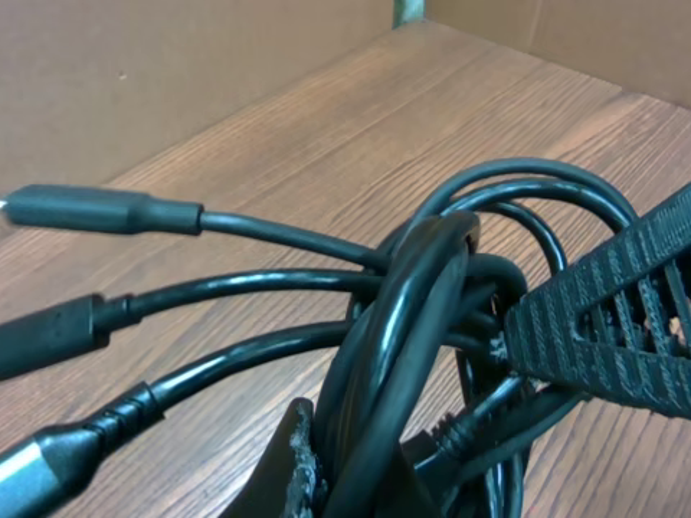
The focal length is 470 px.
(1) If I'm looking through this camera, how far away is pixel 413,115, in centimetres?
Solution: 65 centimetres.
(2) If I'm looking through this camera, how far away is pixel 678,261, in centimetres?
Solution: 9 centimetres.
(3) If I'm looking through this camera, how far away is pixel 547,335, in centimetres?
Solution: 10 centimetres.
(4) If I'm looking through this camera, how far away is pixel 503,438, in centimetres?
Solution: 10 centimetres.
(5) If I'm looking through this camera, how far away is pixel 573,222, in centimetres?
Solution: 50 centimetres.
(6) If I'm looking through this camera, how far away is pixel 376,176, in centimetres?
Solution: 57 centimetres.
